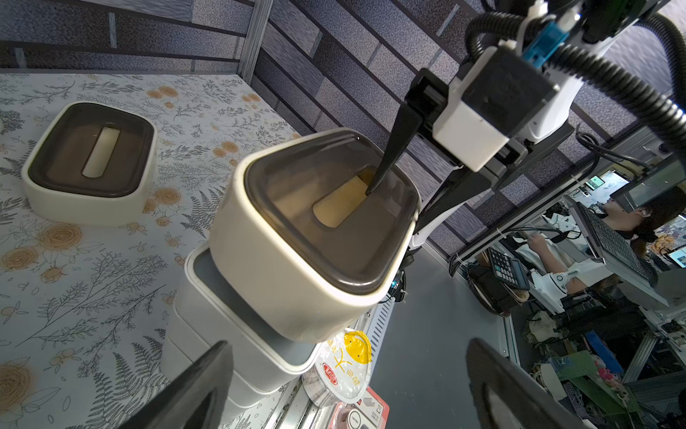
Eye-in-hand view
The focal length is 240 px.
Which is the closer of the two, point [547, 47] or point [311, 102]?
point [547, 47]
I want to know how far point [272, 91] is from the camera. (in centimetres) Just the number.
91.5
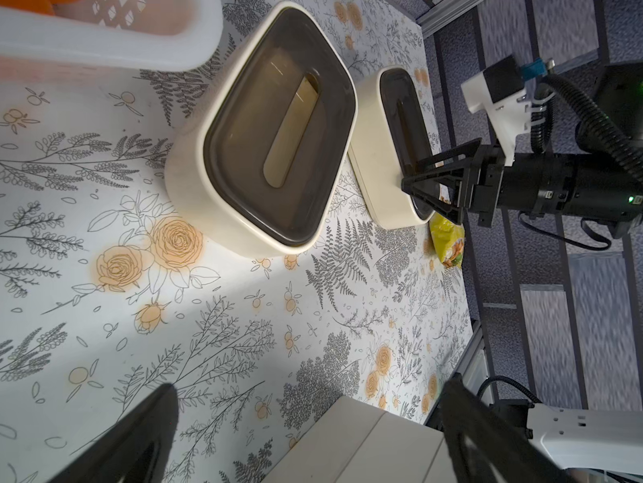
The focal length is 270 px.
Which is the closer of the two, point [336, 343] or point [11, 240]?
point [11, 240]
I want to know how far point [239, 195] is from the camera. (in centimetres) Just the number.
17.2
